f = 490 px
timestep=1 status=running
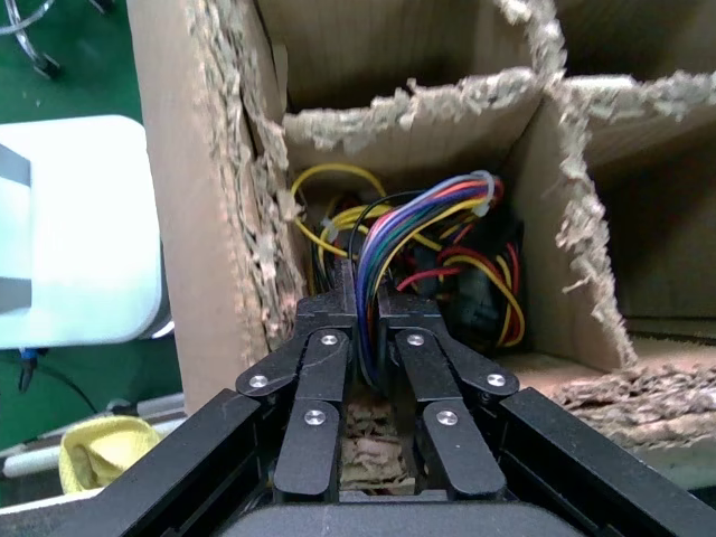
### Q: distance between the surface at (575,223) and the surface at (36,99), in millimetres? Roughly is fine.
roughly 2232 millimeters

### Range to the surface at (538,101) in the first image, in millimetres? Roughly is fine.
roughly 165 millimeters

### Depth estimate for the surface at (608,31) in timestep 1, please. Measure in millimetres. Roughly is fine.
roughly 246 millimeters

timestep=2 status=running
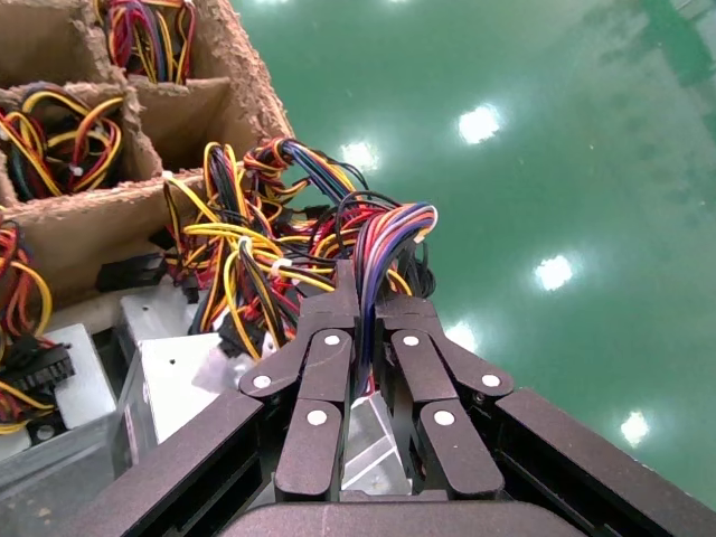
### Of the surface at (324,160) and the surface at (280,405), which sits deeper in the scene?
the surface at (324,160)

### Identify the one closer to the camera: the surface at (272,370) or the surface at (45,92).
the surface at (272,370)

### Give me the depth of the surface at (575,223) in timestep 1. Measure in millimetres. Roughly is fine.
roughly 156 millimeters

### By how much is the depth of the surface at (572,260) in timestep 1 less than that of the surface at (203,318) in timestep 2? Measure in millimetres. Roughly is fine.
161 millimeters

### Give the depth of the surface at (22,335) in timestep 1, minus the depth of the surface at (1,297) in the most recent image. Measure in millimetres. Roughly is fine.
985 millimeters

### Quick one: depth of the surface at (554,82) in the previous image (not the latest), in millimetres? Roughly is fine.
roughly 160 millimeters

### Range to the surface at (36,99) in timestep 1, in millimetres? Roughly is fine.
roughly 1829 millimeters

